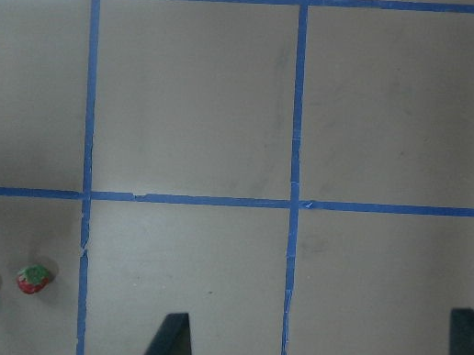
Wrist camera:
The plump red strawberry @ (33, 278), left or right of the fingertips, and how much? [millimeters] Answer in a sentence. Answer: To line the gripper up with the plump red strawberry @ (33, 278), it needs to move 299 mm left.
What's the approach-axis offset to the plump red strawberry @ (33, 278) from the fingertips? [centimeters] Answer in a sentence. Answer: The fingertips would draw level with the plump red strawberry @ (33, 278) after a forward move of 30.6 cm.
